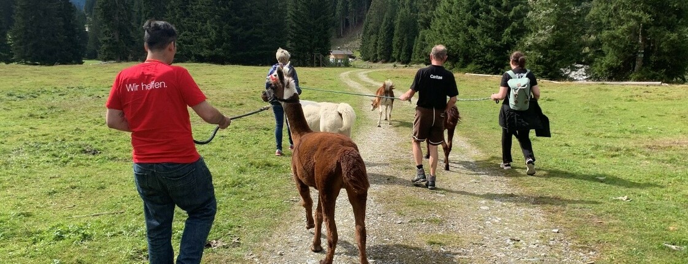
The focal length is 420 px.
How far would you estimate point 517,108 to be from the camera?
7.60 metres

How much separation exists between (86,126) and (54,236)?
9.69 m

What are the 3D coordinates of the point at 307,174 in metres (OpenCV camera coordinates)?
(-0.38, 0.45, 4.41)

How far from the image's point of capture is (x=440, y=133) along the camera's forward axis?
6.86 m

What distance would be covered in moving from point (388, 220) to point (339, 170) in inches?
75.2

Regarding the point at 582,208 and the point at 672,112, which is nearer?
the point at 582,208

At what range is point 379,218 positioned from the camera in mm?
5648

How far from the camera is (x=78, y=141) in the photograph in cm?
1105

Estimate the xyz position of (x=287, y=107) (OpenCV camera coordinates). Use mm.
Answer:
(-696, -299, 5129)

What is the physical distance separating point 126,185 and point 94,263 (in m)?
3.35

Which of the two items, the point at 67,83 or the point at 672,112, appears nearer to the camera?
the point at 672,112

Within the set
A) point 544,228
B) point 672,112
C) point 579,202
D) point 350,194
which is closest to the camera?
point 350,194

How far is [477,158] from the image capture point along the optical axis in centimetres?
948

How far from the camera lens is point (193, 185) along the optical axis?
325cm

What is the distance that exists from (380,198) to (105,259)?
3764 millimetres

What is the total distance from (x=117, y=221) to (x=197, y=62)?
61.1 m

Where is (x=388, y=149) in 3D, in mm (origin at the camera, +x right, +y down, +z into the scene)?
(1118, 437, 10383)

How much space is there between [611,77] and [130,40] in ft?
211

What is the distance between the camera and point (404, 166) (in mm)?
8648

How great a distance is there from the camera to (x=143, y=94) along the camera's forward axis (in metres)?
3.03

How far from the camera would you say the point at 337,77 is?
36.4m

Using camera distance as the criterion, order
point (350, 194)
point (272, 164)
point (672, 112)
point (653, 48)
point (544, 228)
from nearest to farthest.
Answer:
1. point (350, 194)
2. point (544, 228)
3. point (272, 164)
4. point (672, 112)
5. point (653, 48)

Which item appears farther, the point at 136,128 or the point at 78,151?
the point at 78,151
